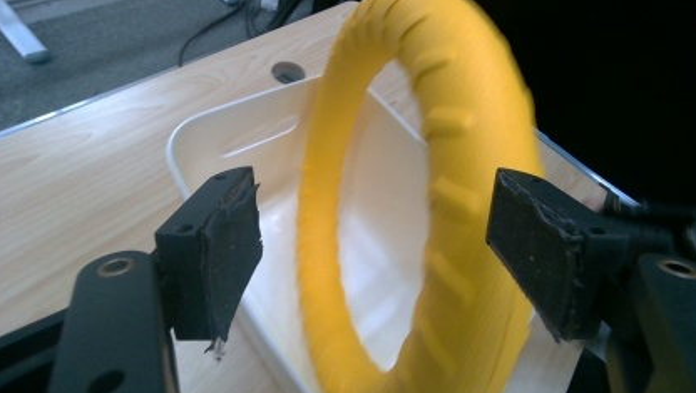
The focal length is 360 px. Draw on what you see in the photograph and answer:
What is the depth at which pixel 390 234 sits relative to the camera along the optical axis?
40.6 centimetres

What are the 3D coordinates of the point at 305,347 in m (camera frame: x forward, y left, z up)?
(0.337, 0.039, -0.140)

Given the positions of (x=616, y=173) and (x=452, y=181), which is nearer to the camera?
(x=452, y=181)

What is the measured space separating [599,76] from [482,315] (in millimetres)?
1384

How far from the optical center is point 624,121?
1240 millimetres

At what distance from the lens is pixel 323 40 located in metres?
0.588

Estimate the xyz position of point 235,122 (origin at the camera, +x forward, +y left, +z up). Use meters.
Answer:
(0.293, 0.091, 0.059)

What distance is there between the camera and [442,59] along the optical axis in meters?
0.172

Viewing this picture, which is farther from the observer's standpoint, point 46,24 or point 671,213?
point 46,24

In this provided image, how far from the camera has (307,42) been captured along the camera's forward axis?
0.575m

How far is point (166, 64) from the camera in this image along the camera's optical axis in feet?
4.465

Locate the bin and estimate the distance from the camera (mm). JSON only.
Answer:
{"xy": [240, 129], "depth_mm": 303}

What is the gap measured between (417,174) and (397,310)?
14.3 centimetres

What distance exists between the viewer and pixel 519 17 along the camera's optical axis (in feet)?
4.112

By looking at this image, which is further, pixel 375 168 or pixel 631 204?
pixel 375 168

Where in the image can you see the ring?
(464, 104)

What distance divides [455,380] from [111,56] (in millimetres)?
1581

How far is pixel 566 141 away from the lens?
142.8 cm

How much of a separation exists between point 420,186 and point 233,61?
33.6 centimetres
